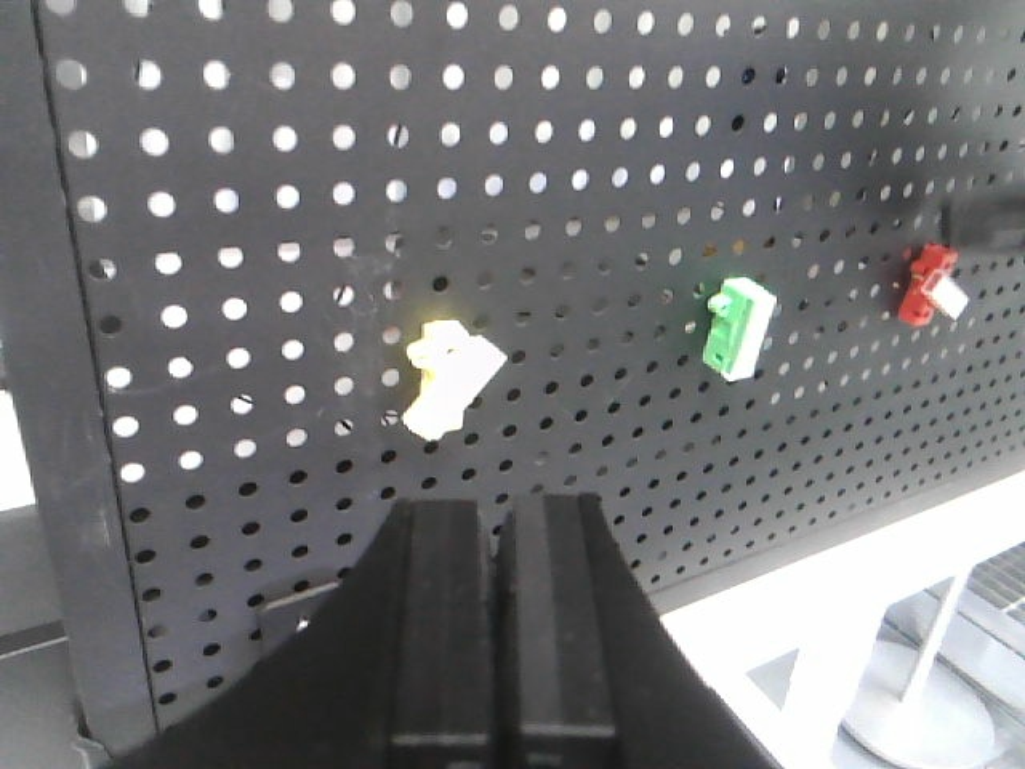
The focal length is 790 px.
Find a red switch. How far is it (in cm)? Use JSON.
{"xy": [934, 292], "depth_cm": 36.6}
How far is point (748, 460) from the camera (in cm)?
38.0
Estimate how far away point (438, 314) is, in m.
0.26
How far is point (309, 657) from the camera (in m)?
0.07
